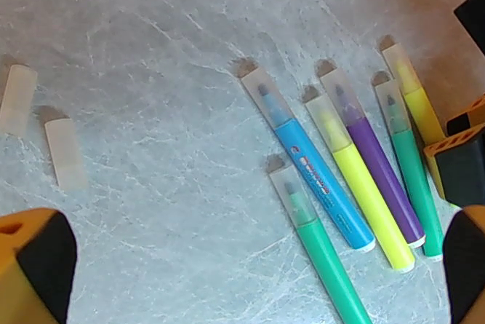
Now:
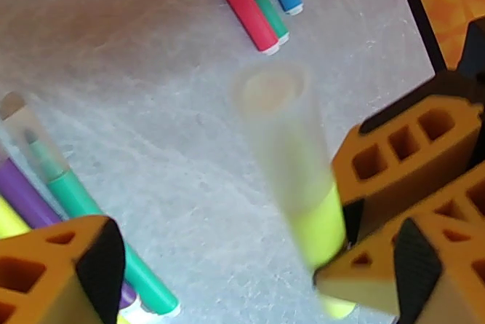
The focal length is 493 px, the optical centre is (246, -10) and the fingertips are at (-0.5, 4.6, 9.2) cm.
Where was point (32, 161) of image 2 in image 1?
[386, 118]
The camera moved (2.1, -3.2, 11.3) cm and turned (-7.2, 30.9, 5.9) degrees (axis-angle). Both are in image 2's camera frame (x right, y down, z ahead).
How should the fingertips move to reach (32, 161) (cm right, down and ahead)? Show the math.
In image 1: (386, 118)
Lens distortion: too large to triangulate
Estimated depth ≈ 20.4 cm
Right of the camera ≈ -10.1 cm
Down from the camera ≈ 8.0 cm
From the fingertips = (right, down, depth) − fingertips = (-10.1, 8.0, 20.4) − (-0.5, 4.6, 9.2) = (-9.6, 3.4, 11.2) cm
If I closed now, would that point be between the fingertips? no
